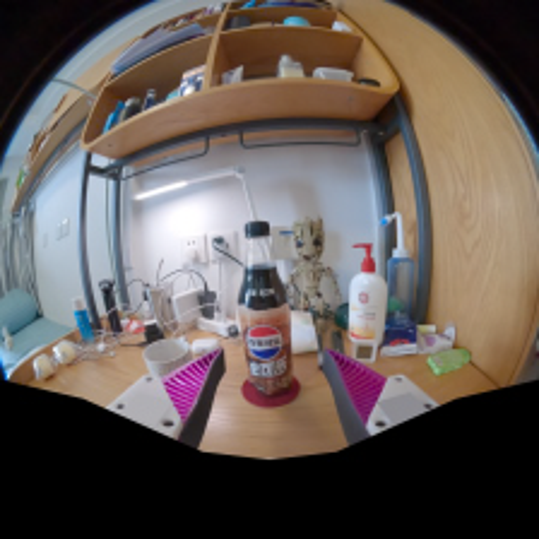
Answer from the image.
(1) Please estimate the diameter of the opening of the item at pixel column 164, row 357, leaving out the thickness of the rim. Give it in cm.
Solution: 7.6 cm
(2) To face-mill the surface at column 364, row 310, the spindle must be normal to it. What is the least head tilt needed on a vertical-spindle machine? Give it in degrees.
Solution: 88 degrees
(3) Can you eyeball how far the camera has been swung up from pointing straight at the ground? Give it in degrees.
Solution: 80 degrees
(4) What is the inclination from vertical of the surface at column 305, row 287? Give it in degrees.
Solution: 6 degrees
